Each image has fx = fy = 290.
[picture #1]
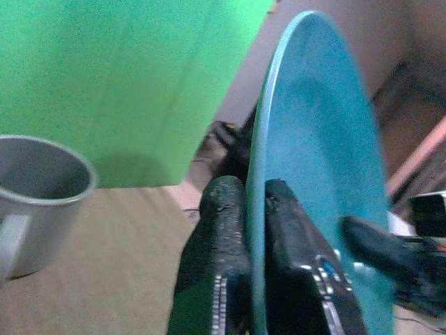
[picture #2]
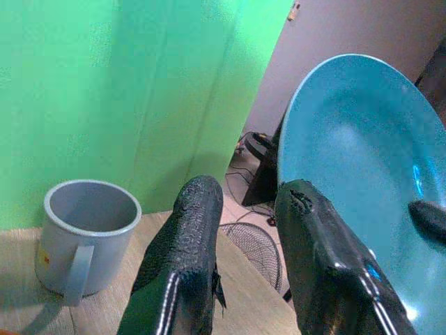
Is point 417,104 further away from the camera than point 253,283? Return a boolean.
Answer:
False
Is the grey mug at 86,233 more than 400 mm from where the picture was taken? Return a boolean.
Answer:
False
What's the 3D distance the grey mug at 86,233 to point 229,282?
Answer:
204 mm
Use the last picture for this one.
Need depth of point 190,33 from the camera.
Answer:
331 mm
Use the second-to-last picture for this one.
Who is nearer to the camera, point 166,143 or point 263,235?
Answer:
Point 263,235
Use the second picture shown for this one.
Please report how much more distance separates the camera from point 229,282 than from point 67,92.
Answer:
93 mm
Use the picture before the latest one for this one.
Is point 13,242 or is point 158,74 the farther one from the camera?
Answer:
Point 158,74
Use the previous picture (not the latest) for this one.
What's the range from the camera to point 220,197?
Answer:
74 mm
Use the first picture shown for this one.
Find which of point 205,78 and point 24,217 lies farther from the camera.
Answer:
Point 205,78
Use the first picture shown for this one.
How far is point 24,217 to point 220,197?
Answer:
188 mm
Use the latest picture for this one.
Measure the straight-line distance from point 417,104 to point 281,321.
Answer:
284 mm
